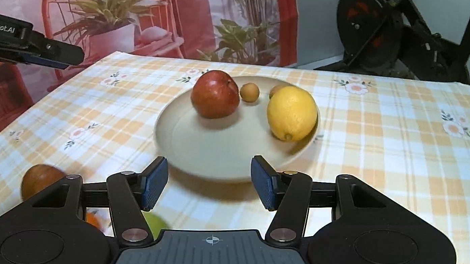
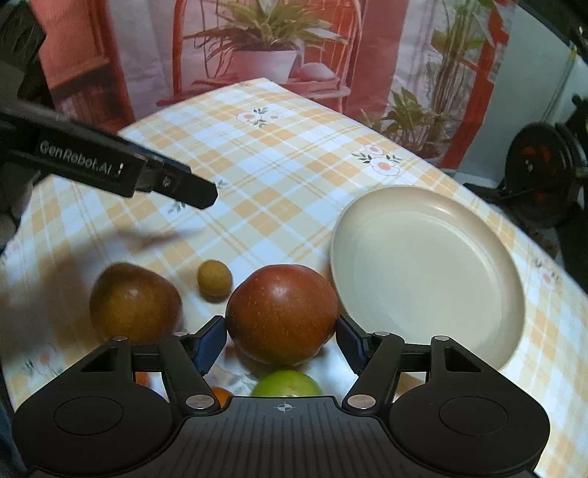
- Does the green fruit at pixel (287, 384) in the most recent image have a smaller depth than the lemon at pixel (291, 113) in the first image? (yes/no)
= yes
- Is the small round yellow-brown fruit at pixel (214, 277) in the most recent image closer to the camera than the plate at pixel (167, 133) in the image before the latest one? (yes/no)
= yes
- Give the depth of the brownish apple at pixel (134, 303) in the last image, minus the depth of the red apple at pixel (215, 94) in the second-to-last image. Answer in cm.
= -15.9
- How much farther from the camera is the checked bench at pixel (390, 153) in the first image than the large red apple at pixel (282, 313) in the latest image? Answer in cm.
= 10.0
